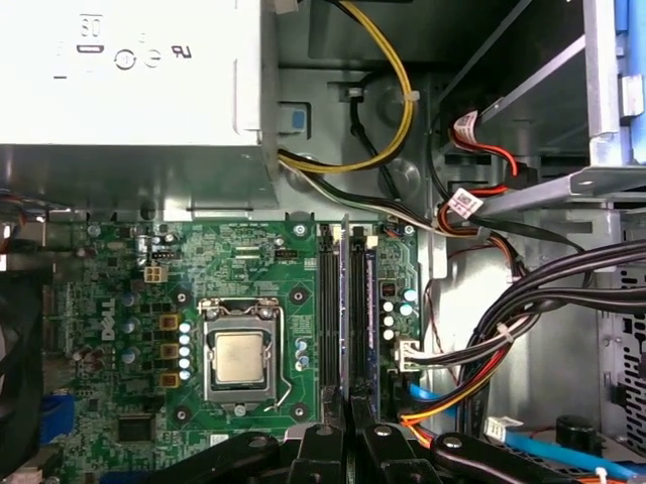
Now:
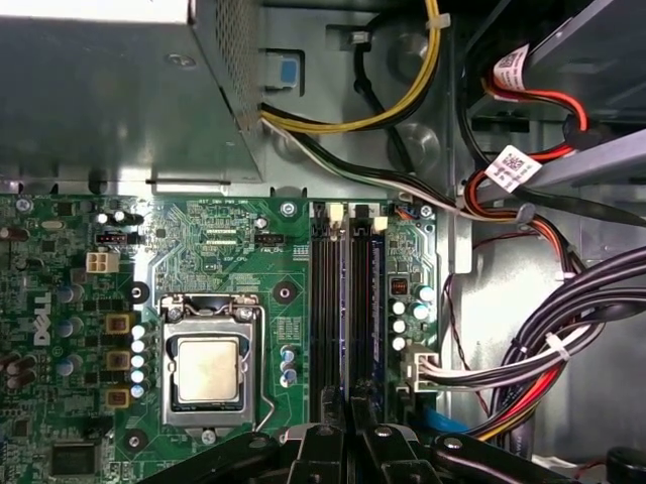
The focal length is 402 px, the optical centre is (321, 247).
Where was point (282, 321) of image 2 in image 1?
[296, 318]
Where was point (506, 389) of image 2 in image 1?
[469, 365]
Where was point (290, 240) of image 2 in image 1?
[302, 254]
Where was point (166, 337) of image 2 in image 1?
[205, 332]
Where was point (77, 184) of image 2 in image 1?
[131, 212]
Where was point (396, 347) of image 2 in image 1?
[386, 337]
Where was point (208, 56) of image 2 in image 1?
[263, 153]
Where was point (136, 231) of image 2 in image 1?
[180, 249]
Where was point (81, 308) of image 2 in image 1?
[138, 310]
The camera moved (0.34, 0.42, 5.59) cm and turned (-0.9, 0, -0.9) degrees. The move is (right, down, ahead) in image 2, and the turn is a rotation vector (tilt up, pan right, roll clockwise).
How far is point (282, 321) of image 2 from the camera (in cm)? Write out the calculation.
Same point in image 1: (296, 318)
Lens distortion: small
Corrected for the turn = (296, 318) rotated by (0.9, 0, 0.9) degrees = (295, 311)
Disparity in x = 295 − 282 = 13 px
Pixels from centre = 295 − 321 = -26 px
Depth = (focal length × move right − pixels from centre × move ahead) ÷ disparity = (402 × 0.34 − (-26) × 5.59) ÷ 13 = (136.68 − (-145.34)) ÷ 13 = 282.02 ÷ 13 = 21.7 cm
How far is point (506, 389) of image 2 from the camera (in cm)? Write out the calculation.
Same point in image 1: (469, 365)
Lens distortion: small
Corrected for the turn = (469, 365) rotated by (0.9, 0, 0.9) degrees = (467, 360)
Disparity in x = 467 − 506 = -39 px
Pixels from centre = 467 − 321 = 146 px
Depth = (focal length × move right − pixels from centre × move ahead) ÷ disparity = (402 × 0.34 − 146 × 5.59) ÷ (-39) = (136.68 − 816.14) ÷ (-39) = -679.46 ÷ (-39) = 17.4 cm
